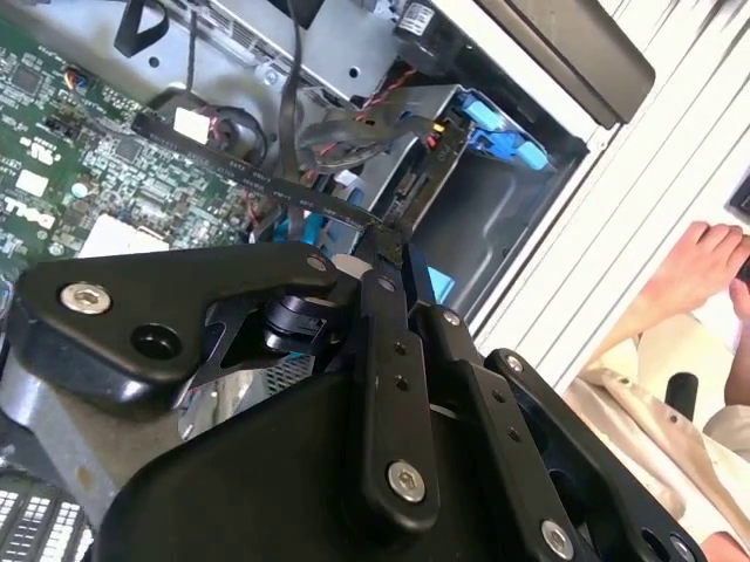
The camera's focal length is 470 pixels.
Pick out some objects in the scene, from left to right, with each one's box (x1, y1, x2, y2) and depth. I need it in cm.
- green circuit board: [0, 16, 247, 281]; 27.9 cm
- blue plastic latch: [302, 214, 325, 246]; 24.7 cm
- black cylindrical component: [395, 0, 465, 76]; 19.5 cm
- blue plastic latch: [428, 267, 456, 304]; 22.3 cm
- blue plastic latch: [462, 95, 506, 131]; 19.4 cm
- blue plastic latch: [469, 130, 518, 160]; 23.1 cm
- blue plastic latch: [517, 140, 548, 171]; 20.6 cm
- black cylindrical component: [664, 372, 698, 420]; 86.3 cm

